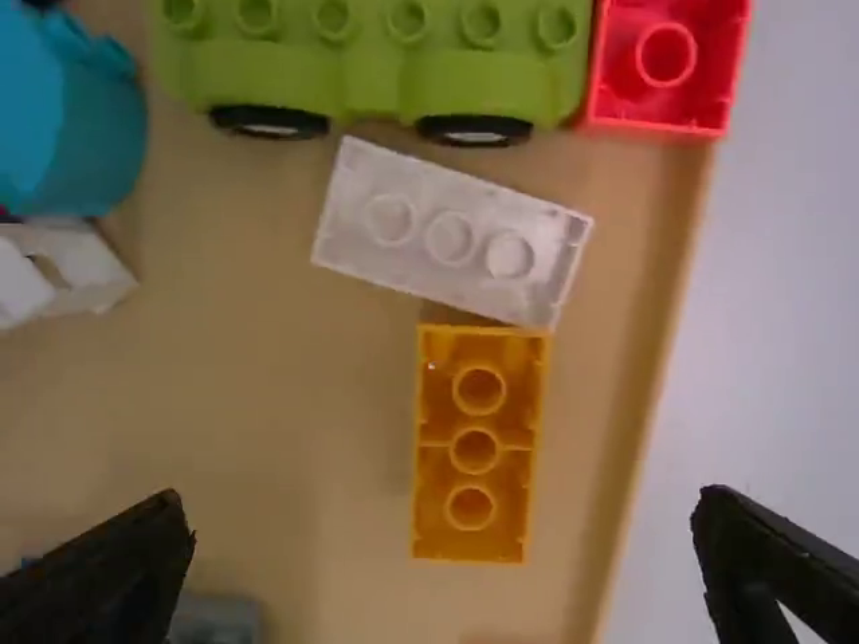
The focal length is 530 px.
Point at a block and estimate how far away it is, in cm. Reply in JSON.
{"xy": [481, 374], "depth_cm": 13.5}
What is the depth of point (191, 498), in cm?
16.2
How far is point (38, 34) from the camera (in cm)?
10.4
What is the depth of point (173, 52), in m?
0.115
